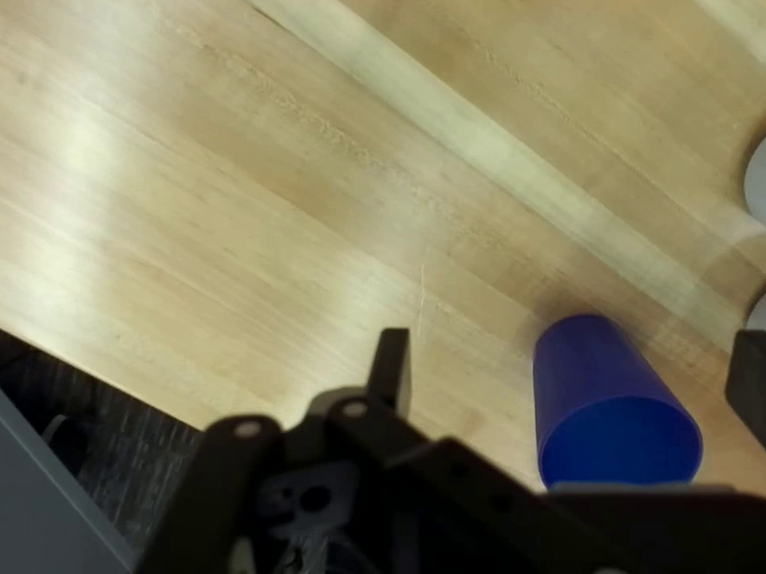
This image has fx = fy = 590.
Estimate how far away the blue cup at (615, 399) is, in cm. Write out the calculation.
Physical size ≈ 7.2 cm
Edges: (534, 402), (676, 397)
Size in pixels = √((676 − 534)² + (402 − 397)²) = 142 px
Depth = focal length × physical size / size in pixels = 590 × 7.2 / 142 = 29.9 cm
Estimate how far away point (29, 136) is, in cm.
31.5
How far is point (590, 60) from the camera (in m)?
0.30
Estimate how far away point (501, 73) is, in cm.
30.4
